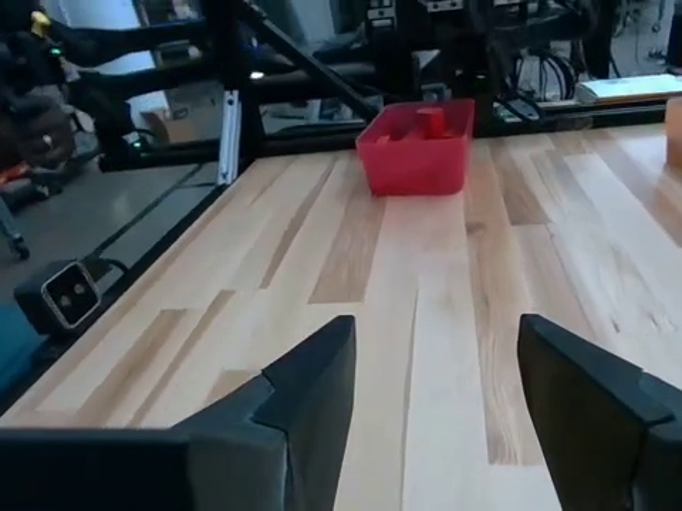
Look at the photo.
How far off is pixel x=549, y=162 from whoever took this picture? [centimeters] 54.3 cm
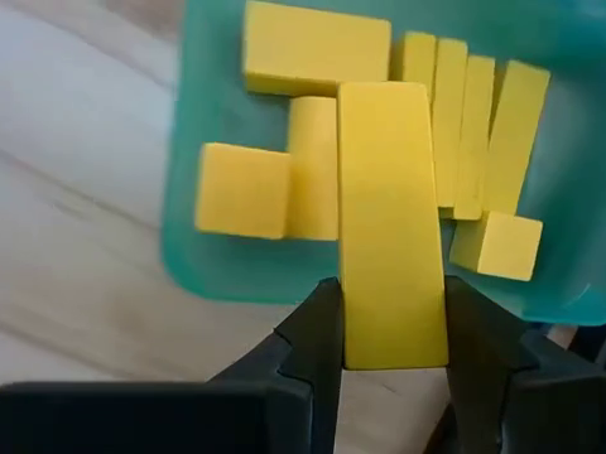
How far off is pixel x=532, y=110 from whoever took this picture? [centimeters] 19.5 cm
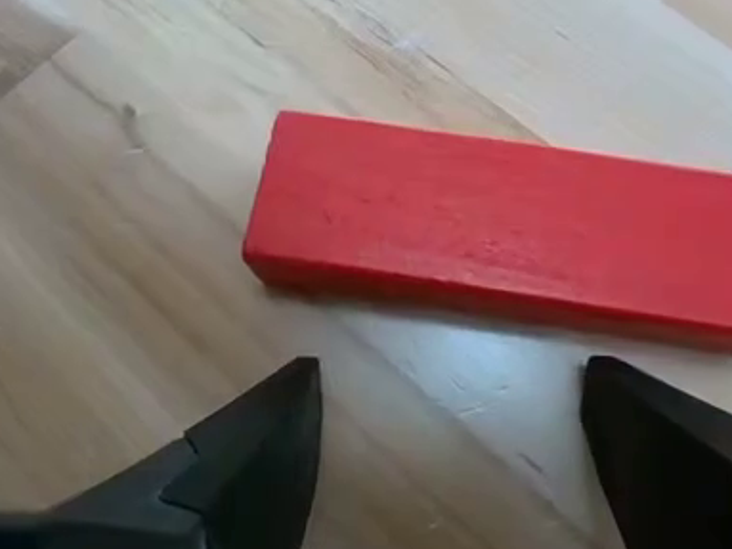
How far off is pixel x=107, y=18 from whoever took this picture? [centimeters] 12.9 cm
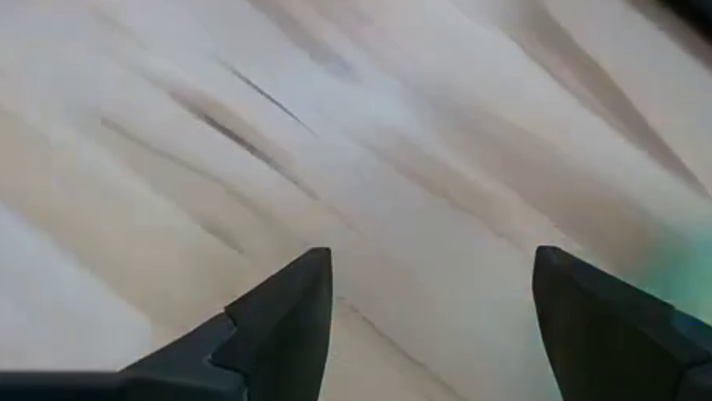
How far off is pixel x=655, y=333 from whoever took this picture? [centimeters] 6.6 cm
